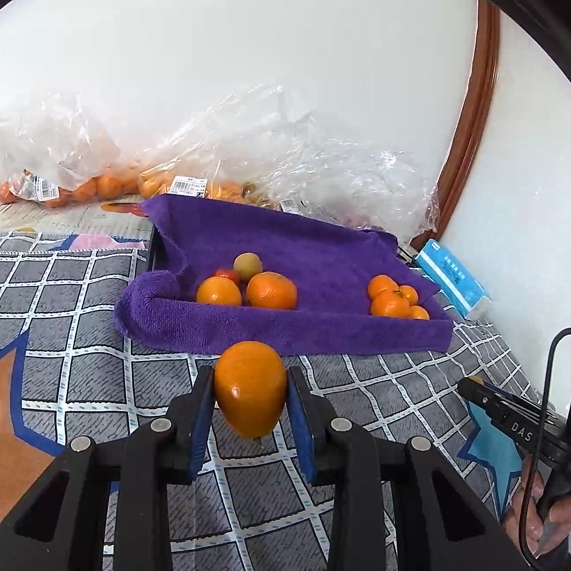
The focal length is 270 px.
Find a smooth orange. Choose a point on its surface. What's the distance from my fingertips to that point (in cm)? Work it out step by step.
Where the fingertips would meet: at (249, 375), depth ≈ 13.1 cm
Smooth orange: at (218, 290), depth ≈ 18.6 cm
Ahead = object depth − fingertip depth = 18.6 − 13.1 = 5.5 cm
Right of the fingertips ≈ -2.1 cm
Down from the fingertips ≈ -4.5 cm
Distance = √(ahead² + right² + down²) = √(5.5² + (-2.1)² + (-4.5)²) = 7.4 cm
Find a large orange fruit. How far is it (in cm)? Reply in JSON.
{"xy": [250, 373], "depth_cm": 10.2}
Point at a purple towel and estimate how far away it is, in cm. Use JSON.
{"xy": [331, 262], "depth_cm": 33.5}
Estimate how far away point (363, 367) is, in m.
0.211
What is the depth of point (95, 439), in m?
0.110
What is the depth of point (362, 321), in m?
0.200
